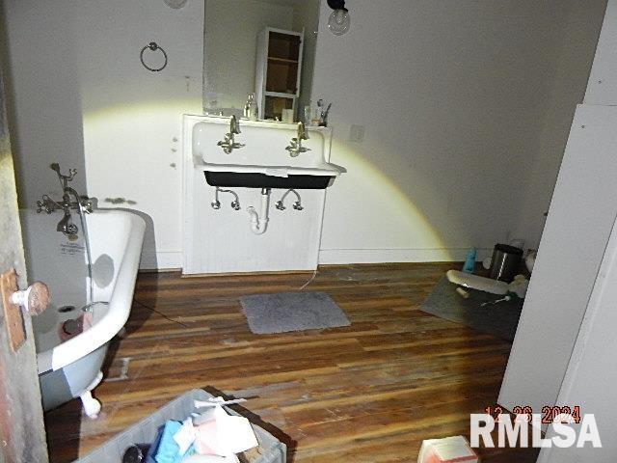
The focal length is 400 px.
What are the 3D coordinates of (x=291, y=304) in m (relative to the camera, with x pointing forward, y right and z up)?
(2.73, -0.12, -0.50)

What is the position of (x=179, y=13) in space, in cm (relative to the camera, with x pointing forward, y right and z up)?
(260, -84, 143)

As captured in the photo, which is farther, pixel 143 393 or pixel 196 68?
pixel 196 68

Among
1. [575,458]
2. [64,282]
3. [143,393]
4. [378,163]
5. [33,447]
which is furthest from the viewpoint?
[378,163]

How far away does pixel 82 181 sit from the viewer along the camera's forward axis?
8.80 ft

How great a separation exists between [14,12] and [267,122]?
5.29ft

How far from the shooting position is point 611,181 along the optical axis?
1398 mm

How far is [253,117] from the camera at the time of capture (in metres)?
2.90

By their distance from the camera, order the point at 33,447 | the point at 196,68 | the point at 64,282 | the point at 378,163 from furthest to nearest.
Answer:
the point at 378,163
the point at 196,68
the point at 64,282
the point at 33,447

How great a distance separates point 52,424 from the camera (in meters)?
1.57

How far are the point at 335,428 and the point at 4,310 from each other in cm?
140

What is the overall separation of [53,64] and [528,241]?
4.28 m

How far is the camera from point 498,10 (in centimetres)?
332

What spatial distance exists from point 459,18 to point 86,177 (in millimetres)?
3106

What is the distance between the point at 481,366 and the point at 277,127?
2077 millimetres

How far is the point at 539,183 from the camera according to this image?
3.89 m

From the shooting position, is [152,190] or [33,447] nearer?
[33,447]

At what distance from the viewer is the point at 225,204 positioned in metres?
3.00

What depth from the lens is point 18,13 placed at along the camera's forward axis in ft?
7.62

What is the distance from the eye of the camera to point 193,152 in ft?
9.01

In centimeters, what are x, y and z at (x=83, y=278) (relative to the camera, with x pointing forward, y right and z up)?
(227, -129, -27)

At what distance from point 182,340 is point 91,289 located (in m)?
0.62

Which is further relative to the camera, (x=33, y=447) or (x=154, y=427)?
(x=154, y=427)
